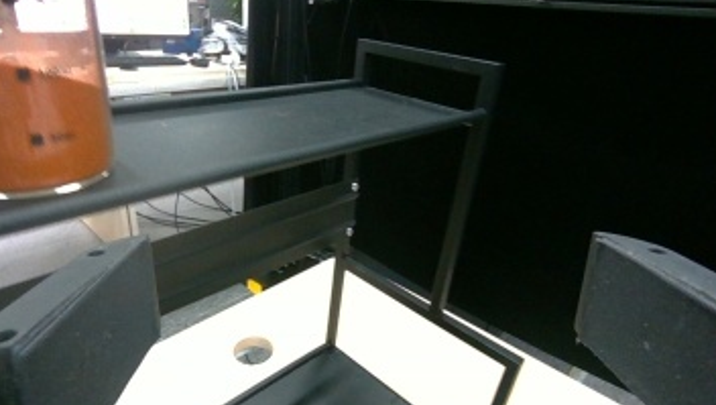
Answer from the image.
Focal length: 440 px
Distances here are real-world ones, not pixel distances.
point (452,39) → point (613,100) length - 406 mm.
depth separation point (112,283) to point (712,251) - 840 mm.
point (112,283) to point (194,393) dist - 453 mm.
depth at point (680,131) - 908 mm.
camera distance point (316,312) minus point (194,393) - 155 mm.
